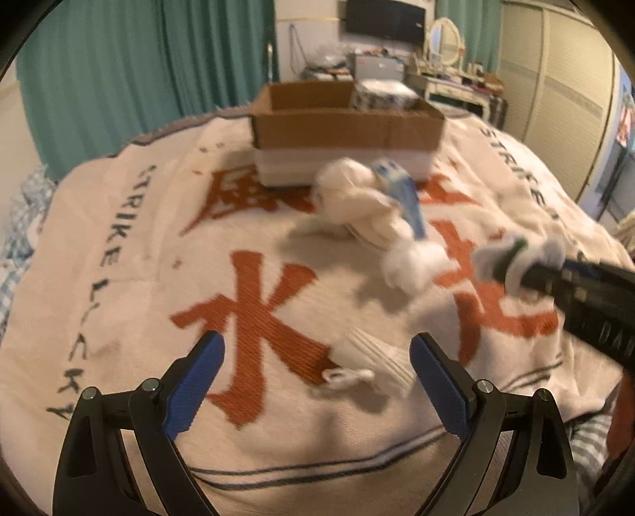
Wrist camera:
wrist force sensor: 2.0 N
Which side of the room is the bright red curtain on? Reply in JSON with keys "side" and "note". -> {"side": "left", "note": "the large curtain on the left is teal green, not red, and a bit more teal shows at the back"}
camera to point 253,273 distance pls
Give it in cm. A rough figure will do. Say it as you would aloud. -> Twenty-two centimetres.
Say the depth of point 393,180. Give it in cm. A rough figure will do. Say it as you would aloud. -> Eighteen centimetres.
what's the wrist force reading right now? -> The wrist force sensor reads 2.0 N.
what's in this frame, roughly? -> A gripper hovers over a bed with a cream blanket printed with large reddish-brown characters, with white bundled fabric items and an open box on it, and another gripper reaching in from the right.
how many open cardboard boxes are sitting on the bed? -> There is one open cardboard box on the bed.
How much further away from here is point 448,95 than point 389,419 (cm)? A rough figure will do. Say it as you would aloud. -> One hundred twenty-seven centimetres.
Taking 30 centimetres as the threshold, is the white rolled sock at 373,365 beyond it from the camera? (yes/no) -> No.
